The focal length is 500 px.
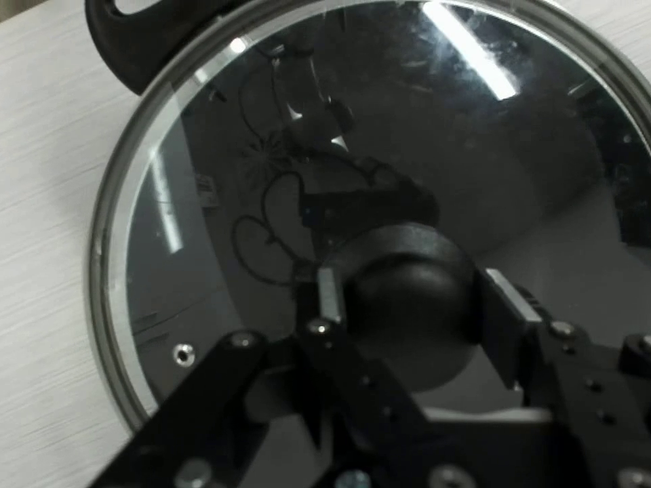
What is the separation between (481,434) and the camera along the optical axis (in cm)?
9.3

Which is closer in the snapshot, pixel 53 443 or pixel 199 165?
pixel 199 165

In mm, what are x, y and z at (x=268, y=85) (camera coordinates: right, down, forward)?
(-24, -65, 204)

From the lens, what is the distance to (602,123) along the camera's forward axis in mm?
202

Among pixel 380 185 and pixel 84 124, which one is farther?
pixel 84 124

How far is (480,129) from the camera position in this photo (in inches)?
8.06

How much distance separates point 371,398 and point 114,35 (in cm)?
21.1

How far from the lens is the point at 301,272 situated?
0.708 feet

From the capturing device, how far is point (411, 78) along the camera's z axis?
0.202m

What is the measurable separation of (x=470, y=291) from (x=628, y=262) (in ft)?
0.311

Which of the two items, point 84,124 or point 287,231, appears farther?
point 84,124

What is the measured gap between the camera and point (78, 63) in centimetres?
32.6

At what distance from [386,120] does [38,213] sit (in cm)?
25.4

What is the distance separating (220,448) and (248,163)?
13.8cm

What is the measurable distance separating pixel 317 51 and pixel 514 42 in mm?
77

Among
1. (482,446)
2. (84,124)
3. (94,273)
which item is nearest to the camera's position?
(482,446)

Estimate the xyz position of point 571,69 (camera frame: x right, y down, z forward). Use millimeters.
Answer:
(97, -69, 199)

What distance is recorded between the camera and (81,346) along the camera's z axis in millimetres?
331

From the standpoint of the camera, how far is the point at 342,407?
0.313ft

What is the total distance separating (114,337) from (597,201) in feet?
0.709

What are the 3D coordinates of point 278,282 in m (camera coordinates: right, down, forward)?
(-0.021, 0.017, 0.218)

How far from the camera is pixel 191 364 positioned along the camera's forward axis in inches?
8.71

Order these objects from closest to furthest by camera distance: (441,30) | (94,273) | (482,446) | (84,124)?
(482,446)
(441,30)
(94,273)
(84,124)
